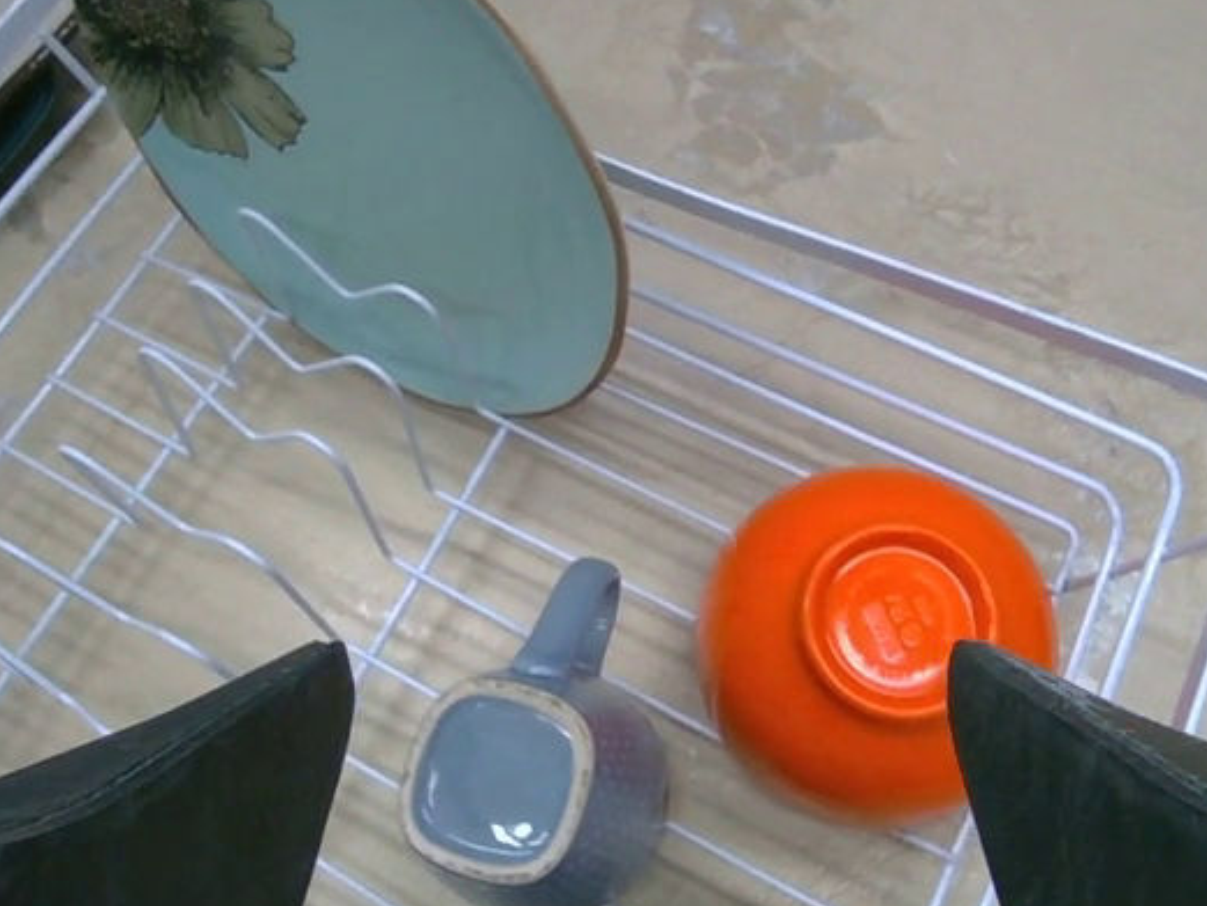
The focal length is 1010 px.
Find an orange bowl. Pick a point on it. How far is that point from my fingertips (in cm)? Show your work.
Where the fingertips would meet: pixel (646, 659), depth ≈ 14.6 cm
Orange bowl: pixel (872, 571), depth ≈ 27.0 cm
Ahead = object depth − fingertip depth = 27.0 − 14.6 = 12.4 cm
Right of the fingertips ≈ 5.9 cm
Down from the fingertips ≈ 0.7 cm
Total distance = √(ahead² + right² + down²) = √(12.4² + 5.9² + 0.7²) = 13.7 cm
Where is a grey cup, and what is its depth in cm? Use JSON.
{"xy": [538, 779], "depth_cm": 22.6}
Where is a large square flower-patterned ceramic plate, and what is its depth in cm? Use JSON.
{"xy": [334, 96], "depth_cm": 29.7}
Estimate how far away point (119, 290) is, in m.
0.415
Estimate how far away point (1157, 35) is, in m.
0.430
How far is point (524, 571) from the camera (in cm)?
36.3
